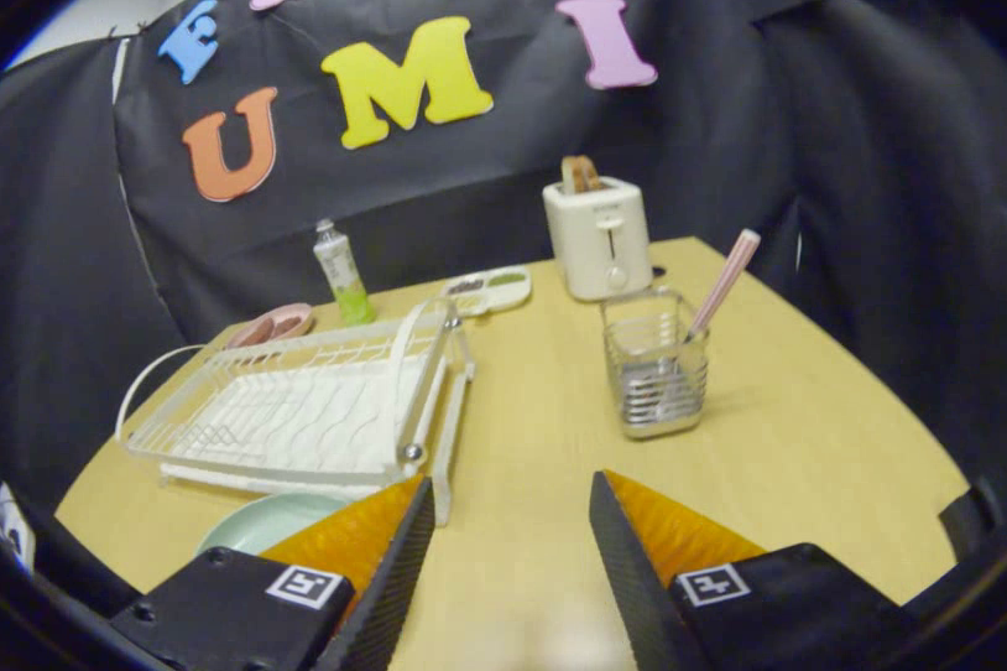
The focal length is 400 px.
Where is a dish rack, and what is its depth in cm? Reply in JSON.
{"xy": [296, 407], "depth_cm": 42.6}
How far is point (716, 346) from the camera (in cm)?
40.5
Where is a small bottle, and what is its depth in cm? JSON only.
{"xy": [342, 272], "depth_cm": 62.1}
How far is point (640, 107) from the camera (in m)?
0.73
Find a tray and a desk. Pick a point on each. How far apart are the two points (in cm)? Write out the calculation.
Tray: at (489, 291), depth ≈ 68.1 cm
Desk: at (530, 463), depth ≈ 30.4 cm
Difference in the image plane ≈ 20.2 cm
Depth difference = 68.1 - 30.4 = 37.7 cm
Straight-line distance = √(difference in the image plane² + depth difference²) = √(20.2² + 37.7²) = 42.8 cm
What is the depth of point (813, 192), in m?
0.69
